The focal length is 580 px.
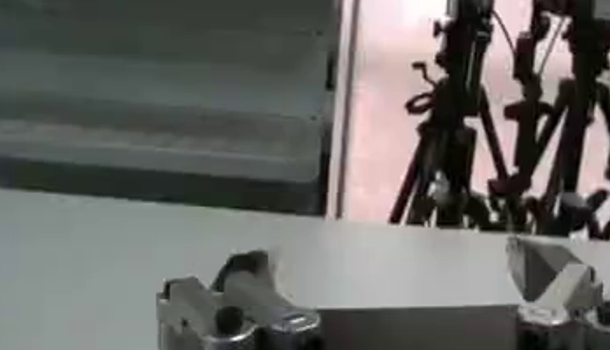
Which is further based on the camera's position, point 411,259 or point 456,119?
point 456,119

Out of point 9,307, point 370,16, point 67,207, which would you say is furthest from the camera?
point 370,16

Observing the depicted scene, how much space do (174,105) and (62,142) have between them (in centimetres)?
36.6

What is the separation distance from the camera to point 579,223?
1.167 m

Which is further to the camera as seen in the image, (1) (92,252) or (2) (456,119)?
(2) (456,119)

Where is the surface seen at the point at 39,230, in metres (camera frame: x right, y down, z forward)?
(-0.224, 0.046, 0.537)

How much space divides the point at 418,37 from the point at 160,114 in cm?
62.6

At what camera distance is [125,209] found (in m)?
0.594

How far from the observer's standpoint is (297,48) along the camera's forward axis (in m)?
1.357

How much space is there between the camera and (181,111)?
1409mm

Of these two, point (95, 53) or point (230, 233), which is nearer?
point (230, 233)

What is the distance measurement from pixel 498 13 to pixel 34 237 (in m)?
1.255

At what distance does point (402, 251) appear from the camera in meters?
0.523

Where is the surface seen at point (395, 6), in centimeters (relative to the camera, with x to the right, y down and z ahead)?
(22.3, -41.4, 138.3)

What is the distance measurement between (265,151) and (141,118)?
1.158 ft

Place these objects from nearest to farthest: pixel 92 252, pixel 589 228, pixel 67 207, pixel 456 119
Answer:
pixel 92 252 < pixel 67 207 < pixel 456 119 < pixel 589 228

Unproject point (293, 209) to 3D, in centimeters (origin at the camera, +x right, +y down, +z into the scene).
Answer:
(-2.1, 8.0, 143.0)

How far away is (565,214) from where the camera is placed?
3.775ft

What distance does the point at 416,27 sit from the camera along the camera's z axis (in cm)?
137.8

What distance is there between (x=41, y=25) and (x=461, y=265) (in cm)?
126.1

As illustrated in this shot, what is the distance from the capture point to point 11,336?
375 millimetres

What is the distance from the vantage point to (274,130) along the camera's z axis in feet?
4.171

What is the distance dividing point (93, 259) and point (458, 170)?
704 mm
